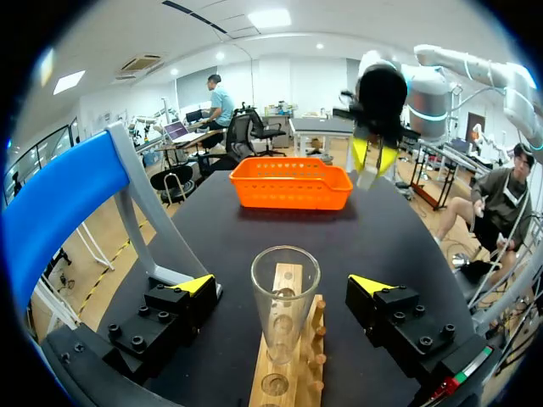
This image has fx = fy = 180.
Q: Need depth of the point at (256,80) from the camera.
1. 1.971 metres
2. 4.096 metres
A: 2
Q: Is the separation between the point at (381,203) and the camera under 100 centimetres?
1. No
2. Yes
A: 2
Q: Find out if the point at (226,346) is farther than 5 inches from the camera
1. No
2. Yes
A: 2
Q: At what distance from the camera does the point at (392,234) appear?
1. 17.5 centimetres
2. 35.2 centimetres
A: 2
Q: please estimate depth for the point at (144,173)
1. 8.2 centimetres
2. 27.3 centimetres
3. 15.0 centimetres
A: 3
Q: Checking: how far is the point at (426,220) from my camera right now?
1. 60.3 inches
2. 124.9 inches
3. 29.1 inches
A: 1
